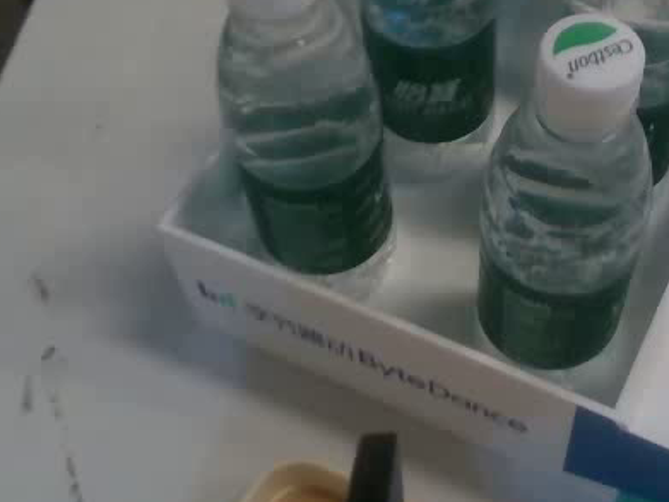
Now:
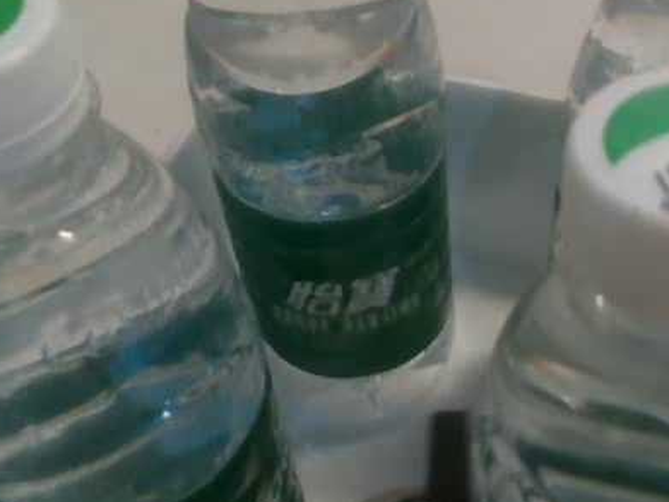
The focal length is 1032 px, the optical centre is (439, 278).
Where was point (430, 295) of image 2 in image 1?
[479, 98]
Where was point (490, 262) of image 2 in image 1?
[527, 82]
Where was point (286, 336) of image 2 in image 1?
[391, 113]
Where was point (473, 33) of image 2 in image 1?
out of view
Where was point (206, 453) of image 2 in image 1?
[347, 162]
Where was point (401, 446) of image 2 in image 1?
[451, 190]
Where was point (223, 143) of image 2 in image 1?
out of view
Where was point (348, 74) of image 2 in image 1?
out of view
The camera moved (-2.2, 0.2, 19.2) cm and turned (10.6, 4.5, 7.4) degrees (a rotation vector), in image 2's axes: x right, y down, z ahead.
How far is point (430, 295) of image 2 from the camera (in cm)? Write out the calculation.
Match in image 1: (479, 98)
Lens distortion: small
Corrected for the turn = (479, 98) rotated by (-10.6, -4.5, -7.4) degrees = (387, 292)
Parallax in x = 387 - 430 = -43 px
Pixels from centre = 387 - 439 = -52 px
Depth = (focal length * move right - pixels from centre * move ahead) / parallax = (1032 * (-2.2) - (-52) * 19.2) / (-43) = (-2270.4 - (-998.4)) / (-43) = -1272 / (-43) = 29.6 cm
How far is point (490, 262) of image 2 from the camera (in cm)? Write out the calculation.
Match in image 1: (527, 82)
Lens distortion: small
Corrected for the turn = (527, 82) rotated by (-10.6, -4.5, -7.4) degrees = (432, 271)
Parallax in x = 432 - 490 = -58 px
Pixels from centre = 432 - 439 = -7 px
Depth = (focal length * move right - pixels from centre * move ahead) / parallax = (1032 * (-2.2) - (-7) * 19.2) / (-58) = (-2270.4 - (-134.4)) / (-58) = -2136 / (-58) = 36.8 cm
